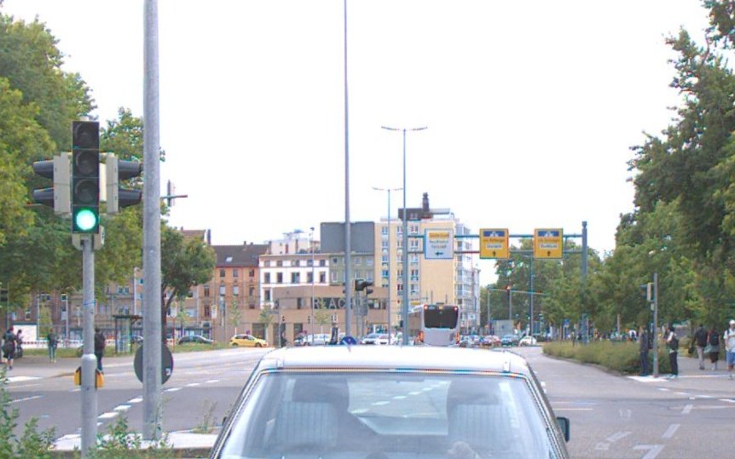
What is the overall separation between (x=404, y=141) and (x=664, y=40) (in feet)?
50.6

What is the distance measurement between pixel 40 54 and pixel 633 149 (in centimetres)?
3109

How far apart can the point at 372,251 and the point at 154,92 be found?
2653cm

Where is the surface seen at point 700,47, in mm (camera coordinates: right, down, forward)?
(16965, -8834, 70278)

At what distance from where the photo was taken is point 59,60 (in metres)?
73.3

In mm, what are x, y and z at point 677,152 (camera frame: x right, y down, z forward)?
(15533, -3643, 68741)

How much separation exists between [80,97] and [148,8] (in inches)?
2279

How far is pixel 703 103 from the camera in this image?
228 ft

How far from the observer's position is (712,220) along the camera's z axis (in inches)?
2589

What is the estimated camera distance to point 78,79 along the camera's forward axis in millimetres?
74452

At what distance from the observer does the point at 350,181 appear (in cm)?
4435

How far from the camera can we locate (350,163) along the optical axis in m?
44.3

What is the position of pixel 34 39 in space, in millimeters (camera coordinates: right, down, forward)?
(-16873, -9144, 71484)

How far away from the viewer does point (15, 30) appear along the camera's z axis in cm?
7101

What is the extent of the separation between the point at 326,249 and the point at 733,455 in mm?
27547

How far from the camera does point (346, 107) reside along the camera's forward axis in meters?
44.3

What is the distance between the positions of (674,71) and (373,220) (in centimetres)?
3032

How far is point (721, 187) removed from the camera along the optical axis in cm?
6538
